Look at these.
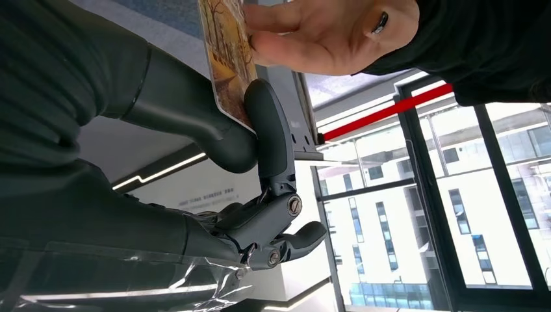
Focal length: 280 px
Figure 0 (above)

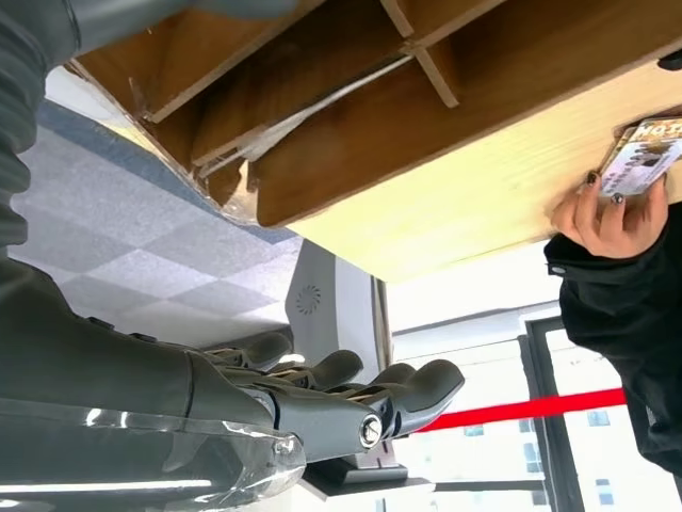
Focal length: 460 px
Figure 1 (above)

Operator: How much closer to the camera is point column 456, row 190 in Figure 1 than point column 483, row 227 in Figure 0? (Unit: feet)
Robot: 8.4 feet
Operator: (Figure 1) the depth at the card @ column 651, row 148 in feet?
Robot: Approximately 1.2 feet
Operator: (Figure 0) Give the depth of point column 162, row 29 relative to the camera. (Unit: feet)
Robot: Approximately 6.1 feet
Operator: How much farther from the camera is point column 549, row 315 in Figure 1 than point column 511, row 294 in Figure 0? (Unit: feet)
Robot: 2.9 feet
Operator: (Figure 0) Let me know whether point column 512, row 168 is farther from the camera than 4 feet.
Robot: Yes
